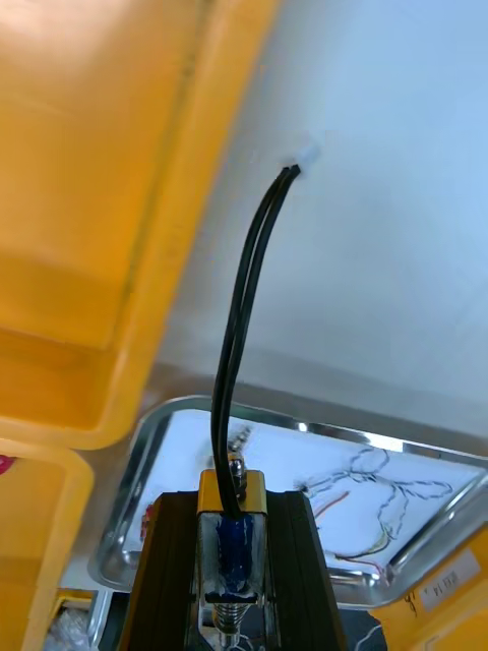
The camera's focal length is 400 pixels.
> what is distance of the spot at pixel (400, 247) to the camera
25.0 centimeters
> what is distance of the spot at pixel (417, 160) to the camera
22.2 centimeters
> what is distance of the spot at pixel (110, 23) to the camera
17.7 centimeters
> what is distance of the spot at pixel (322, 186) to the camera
22.6 centimeters
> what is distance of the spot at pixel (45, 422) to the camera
20.9 centimeters
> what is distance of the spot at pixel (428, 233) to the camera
24.6 centimeters
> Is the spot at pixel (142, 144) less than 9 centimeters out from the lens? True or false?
false
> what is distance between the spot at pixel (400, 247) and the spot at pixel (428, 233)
1.9 centimeters
